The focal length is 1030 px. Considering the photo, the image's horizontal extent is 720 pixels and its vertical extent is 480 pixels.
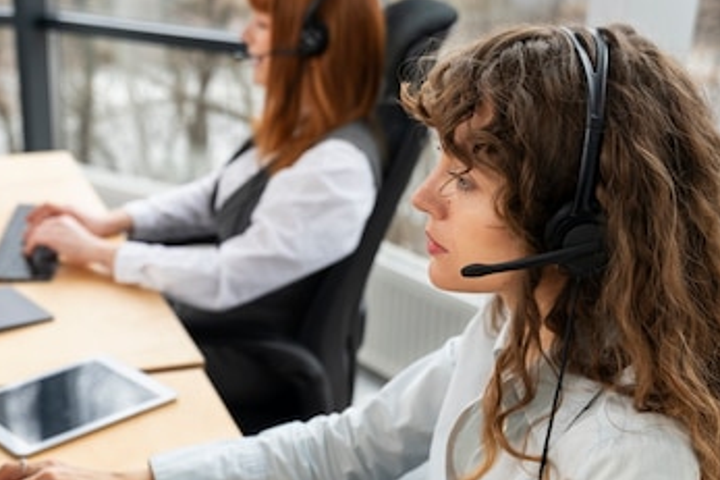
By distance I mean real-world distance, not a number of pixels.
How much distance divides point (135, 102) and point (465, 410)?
8.90 ft

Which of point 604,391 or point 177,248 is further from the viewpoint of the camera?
point 177,248

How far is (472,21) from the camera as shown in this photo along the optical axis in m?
2.74

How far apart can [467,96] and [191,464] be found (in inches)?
19.7

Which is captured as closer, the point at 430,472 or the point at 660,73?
the point at 660,73

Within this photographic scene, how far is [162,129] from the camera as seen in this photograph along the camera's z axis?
3.48m

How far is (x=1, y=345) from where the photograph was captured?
4.91 feet

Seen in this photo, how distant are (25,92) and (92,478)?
2697 millimetres

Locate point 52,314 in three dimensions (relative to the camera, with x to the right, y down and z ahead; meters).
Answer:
(-0.49, 0.12, 1.61)

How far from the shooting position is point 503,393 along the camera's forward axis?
98 centimetres

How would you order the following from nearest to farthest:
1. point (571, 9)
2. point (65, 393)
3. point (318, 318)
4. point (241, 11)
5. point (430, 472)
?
point (430, 472) → point (65, 393) → point (318, 318) → point (571, 9) → point (241, 11)

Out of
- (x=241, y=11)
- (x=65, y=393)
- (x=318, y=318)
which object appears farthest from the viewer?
(x=241, y=11)

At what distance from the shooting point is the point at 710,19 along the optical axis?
2.20 m

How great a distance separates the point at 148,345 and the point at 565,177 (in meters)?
0.83

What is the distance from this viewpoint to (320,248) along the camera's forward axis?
5.81 ft

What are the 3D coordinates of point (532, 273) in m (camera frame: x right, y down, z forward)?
(0.15, 0.03, 0.94)

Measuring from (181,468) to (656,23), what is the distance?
1.48m

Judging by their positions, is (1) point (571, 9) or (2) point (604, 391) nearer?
(2) point (604, 391)

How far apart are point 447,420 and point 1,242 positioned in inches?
45.6

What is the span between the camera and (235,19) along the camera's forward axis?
10.4ft

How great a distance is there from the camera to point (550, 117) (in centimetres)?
88

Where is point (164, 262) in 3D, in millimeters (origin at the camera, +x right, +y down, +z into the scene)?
(-336, 39, 1752)

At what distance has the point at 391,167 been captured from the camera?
1772 millimetres
